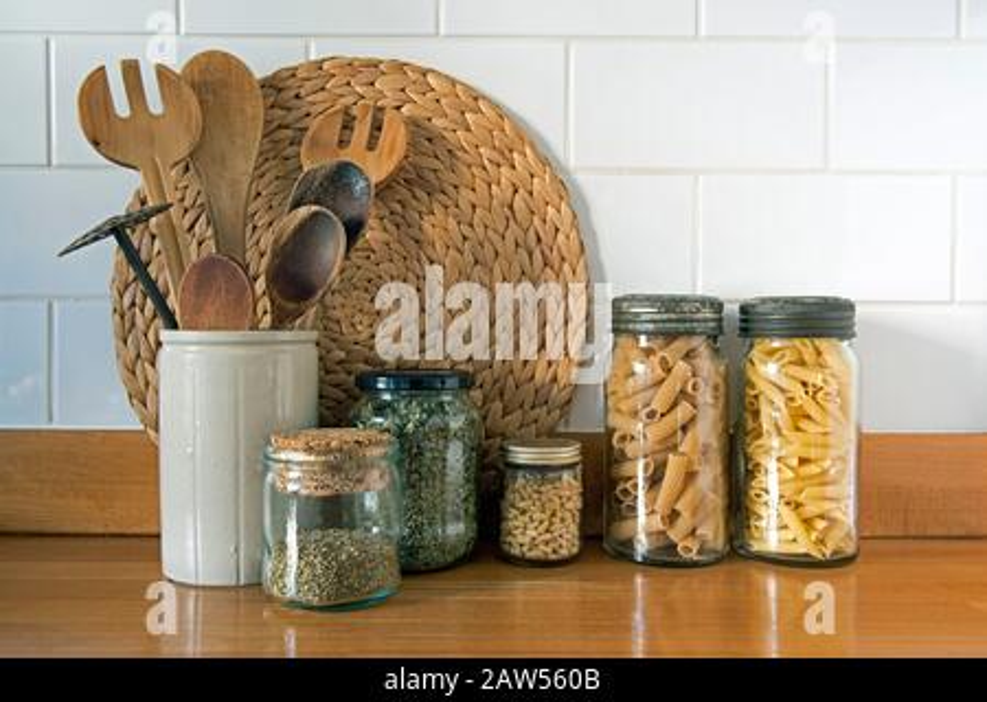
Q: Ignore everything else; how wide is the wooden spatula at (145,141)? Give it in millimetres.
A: My estimate is 77 millimetres.
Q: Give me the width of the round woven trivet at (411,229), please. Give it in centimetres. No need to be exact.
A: roughly 36 centimetres
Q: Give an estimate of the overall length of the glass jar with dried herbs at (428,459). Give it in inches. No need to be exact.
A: I make the glass jar with dried herbs at (428,459) about 5 inches.
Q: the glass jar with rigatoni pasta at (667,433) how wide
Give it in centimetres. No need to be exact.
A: 9 centimetres wide.
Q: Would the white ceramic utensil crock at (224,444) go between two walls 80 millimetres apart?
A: No
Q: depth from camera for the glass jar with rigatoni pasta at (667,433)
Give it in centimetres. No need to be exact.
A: Approximately 88 centimetres.
